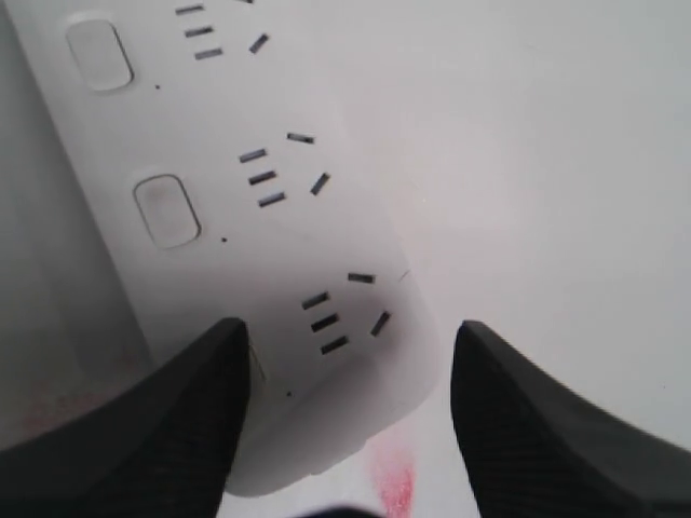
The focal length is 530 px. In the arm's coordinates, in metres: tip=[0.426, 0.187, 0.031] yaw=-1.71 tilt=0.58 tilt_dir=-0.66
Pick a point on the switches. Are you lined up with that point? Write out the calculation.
Switches: at (167, 210)
Going straight down, the gripper lands at: (325, 374)
Offset right in the picture ≈ -0.041 m
Offset up in the picture ≈ 0.041 m
Picture right, in the arm's axes = (cos(yaw), sin(yaw)) = (cos(-1.71), sin(-1.71)) = (-0.139, -0.990)
Picture up, in the arm's axes = (-sin(yaw), cos(yaw)) = (0.990, -0.139)
Move = offset right · picture right + offset up · picture up = -0.041 · (-0.139, -0.990) + 0.041 · (0.990, -0.139) = (0.046, 0.035) m
Goal = tip + move = (0.426, 0.187) + (0.046, 0.035) = (0.472, 0.222) m
Distance to move = √(0.046² + 0.035²) = 0.058 m
Lined up (within 0.02 m)? 0.058 ≥ 0.02, so no
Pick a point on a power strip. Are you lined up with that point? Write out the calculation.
Power strip: at (325, 271)
Going straight down, the gripper lands at: (325, 374)
Offset right in the picture ≈ -0.001 m
Offset up in the picture ≈ 0.027 m
Picture right, in the arm's axes = (cos(yaw), sin(yaw)) = (cos(-1.71), sin(-1.71)) = (-0.139, -0.990)
Picture up, in the arm's axes = (-sin(yaw), cos(yaw)) = (0.990, -0.139)
Move = offset right · picture right + offset up · picture up = -0.001 · (-0.139, -0.990) + 0.027 · (0.990, -0.139) = (0.027, -0.003) m
Goal = tip + move = (0.426, 0.187) + (0.027, -0.003) = (0.453, 0.184) m
Distance to move = √(0.027² + (-0.003)²) = 0.027 m
Lined up (within 0.02 m)? 0.027 ≥ 0.02, so no
